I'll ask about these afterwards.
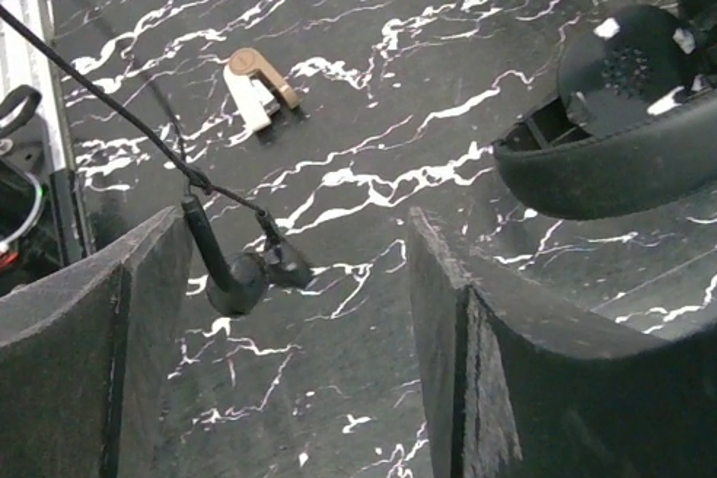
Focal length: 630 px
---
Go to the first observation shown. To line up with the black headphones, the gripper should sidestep right.
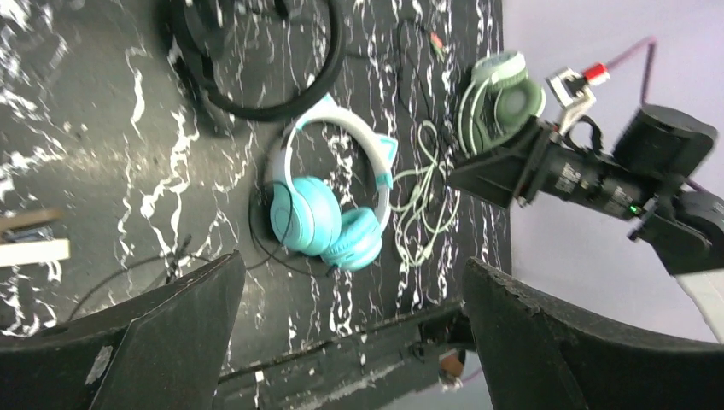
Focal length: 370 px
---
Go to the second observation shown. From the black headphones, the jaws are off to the right as seen in the photo.
